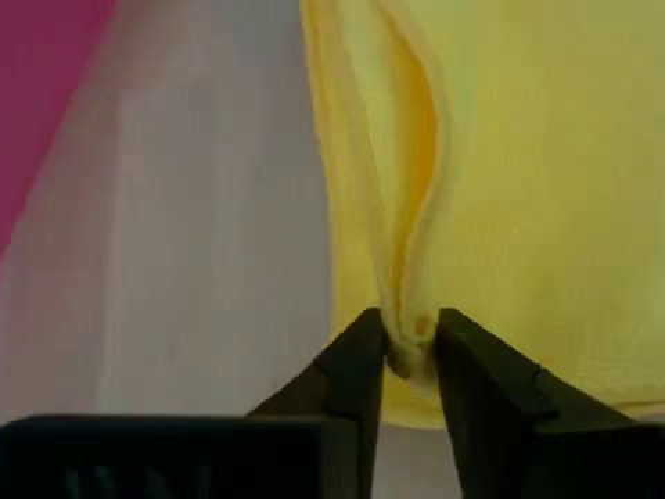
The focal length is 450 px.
Query: Is point <491, 140> more in the foreground than point <258, 266>?
Result: yes
Query: Okay, point <567, 90> versus point <180, 304>: which one's closer to the camera?
Result: point <567, 90>
Query: Is it more than 40 cm from the camera to point <485, 86>?
Result: no
Query: Give the depth of point <165, 104> relative to the camera. Give it in centimeters.
Result: 20 cm
